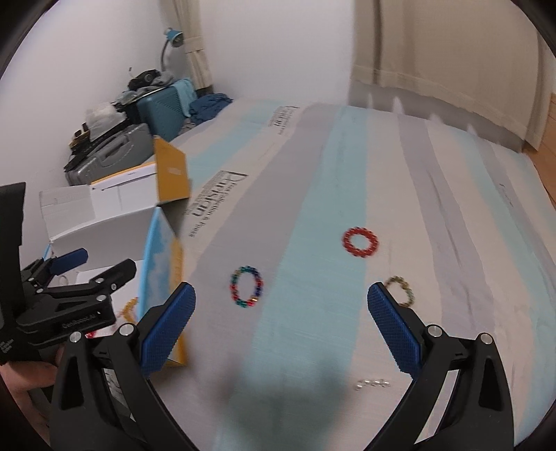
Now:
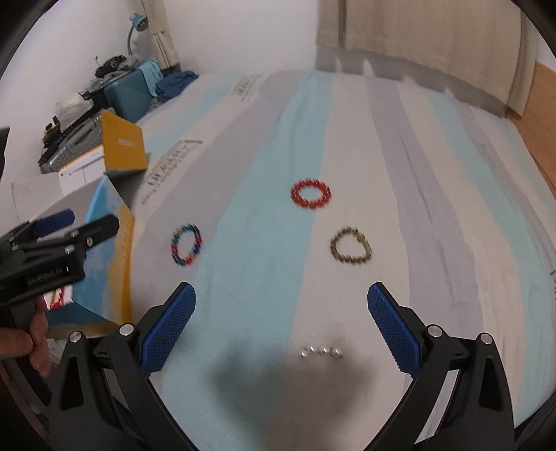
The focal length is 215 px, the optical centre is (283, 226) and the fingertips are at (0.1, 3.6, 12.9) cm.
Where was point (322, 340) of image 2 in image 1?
[375, 373]
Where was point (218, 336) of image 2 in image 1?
[282, 372]
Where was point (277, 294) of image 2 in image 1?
[337, 336]
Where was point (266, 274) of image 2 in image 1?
[327, 318]
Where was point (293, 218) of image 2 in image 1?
[347, 266]
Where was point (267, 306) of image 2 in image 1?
[328, 345]
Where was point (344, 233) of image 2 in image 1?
[391, 281]
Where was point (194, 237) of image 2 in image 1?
[254, 279]
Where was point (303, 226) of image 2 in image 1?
[357, 274]
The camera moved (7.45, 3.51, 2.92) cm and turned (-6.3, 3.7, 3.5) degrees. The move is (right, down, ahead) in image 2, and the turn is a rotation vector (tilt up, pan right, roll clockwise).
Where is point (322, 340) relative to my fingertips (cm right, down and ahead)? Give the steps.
In image 1: (375, 373)
Lens distortion: too large to triangulate
Depth by eye ~ 22.1 cm
Right of the camera ~ 4.4 cm
Down from the camera ~ 13.3 cm
From the fingertips = (right, down, depth) - fingertips = (4.4, 13.3, 22.1) - (0.1, 3.6, 12.9) = (4.3, 9.7, 9.2) cm
Would closing now pinch that exact spot? no
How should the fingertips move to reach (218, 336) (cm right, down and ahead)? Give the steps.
In image 1: (282, 372)
Lens distortion: too large to triangulate
Depth by eye ~ 22.8 cm
Right of the camera ~ -8.0 cm
Down from the camera ~ 13.5 cm
From the fingertips = (right, down, depth) - fingertips = (-8.0, 13.5, 22.8) - (0.1, 3.6, 12.9) = (-8.1, 9.9, 9.9) cm
Would closing now pinch that exact spot? no
